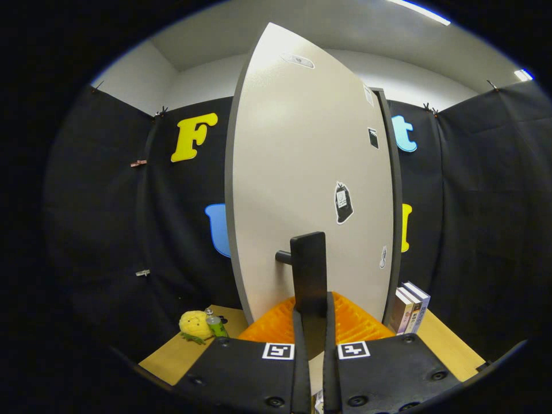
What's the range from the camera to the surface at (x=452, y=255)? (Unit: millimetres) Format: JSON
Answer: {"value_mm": 661}
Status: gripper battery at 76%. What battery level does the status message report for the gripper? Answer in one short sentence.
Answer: The gripper battery is at 76%.
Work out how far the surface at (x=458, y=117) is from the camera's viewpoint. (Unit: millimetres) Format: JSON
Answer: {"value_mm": 527}
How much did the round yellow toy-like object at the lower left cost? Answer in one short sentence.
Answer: I can't tell its price from the photo.
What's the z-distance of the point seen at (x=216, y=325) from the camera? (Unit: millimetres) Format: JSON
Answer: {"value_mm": 532}
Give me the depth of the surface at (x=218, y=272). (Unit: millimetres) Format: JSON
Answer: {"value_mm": 864}
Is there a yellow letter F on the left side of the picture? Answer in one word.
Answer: Yes
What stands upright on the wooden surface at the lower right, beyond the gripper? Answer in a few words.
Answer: A few books
